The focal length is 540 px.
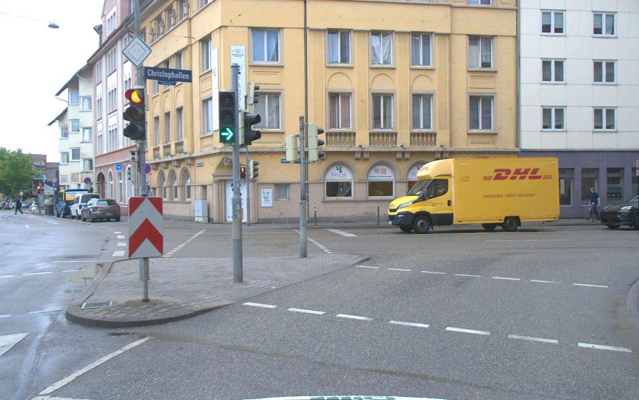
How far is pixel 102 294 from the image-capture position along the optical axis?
8.01m

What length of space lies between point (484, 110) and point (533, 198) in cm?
1012

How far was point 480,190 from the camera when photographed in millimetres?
21270

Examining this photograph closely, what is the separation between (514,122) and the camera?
99.2ft

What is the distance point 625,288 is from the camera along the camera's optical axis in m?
8.90

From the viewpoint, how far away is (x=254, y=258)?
499 inches

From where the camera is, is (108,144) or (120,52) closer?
(120,52)

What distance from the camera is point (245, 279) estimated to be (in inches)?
365

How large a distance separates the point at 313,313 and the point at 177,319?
5.65 ft

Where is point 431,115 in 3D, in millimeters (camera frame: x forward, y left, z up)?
(29418, -5848, 4251)

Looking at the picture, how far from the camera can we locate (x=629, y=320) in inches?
267

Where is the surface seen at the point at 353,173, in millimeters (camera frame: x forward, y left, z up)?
(28985, -1558, 1207)

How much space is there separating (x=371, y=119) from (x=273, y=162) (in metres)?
5.64

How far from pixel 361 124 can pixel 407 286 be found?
20.1 metres

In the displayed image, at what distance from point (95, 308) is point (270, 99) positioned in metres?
22.7

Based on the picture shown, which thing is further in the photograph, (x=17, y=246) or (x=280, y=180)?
(x=280, y=180)

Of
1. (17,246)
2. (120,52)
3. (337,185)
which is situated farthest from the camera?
(337,185)

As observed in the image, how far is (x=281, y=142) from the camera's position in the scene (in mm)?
28171

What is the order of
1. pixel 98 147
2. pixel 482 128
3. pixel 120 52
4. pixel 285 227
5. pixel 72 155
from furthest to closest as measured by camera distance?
1. pixel 72 155
2. pixel 98 147
3. pixel 482 128
4. pixel 285 227
5. pixel 120 52

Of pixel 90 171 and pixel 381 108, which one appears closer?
pixel 381 108

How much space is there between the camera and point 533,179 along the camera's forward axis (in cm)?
2167

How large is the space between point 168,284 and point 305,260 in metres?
3.64

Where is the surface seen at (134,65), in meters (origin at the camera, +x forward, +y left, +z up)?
(9.00, 3.19, 2.09)
